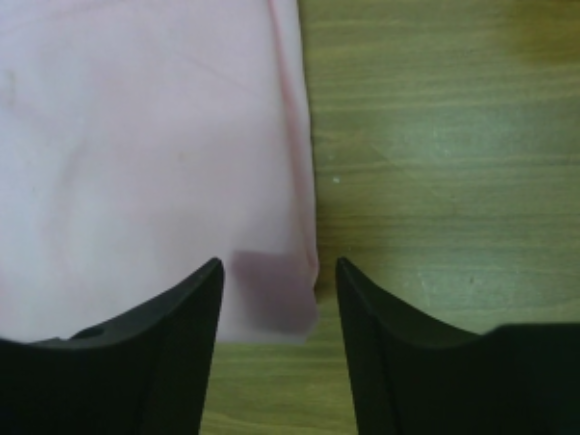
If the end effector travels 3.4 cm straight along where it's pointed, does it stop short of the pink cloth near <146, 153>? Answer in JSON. {"estimate": true}
